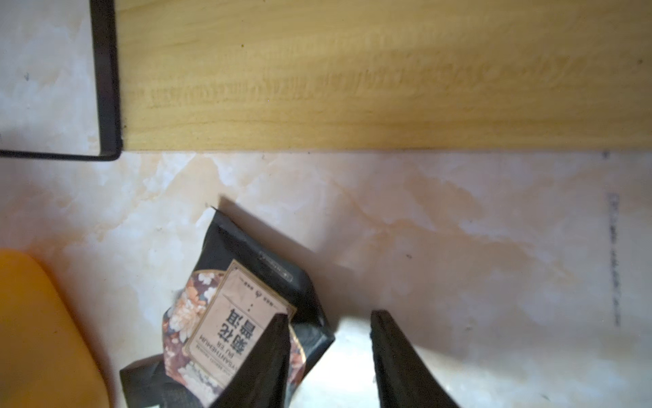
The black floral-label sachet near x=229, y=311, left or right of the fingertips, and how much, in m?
left 0.046 m
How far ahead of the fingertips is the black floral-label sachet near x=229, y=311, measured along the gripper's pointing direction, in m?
0.010 m
